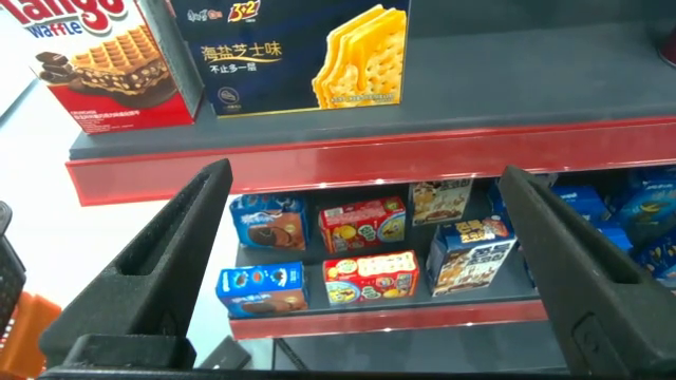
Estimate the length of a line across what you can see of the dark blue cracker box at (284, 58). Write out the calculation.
Actual size ≈ 15.0 cm
Edge pixels: (192, 58), (404, 58)
Size in pixels = 404 - 192 = 212 px
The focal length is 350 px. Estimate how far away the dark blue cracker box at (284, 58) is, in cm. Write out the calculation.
Distance = focal length · actual size / size in pixels = 350 · 15.0 / 212 = 24.8 cm
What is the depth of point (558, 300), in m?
0.092
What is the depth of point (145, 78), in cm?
25.3
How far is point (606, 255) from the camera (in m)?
0.085
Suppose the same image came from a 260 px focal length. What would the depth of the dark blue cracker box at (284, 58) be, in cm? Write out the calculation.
Distance = focal length · actual size / size in pixels = 260 · 15.0 / 212 = 18.4 cm
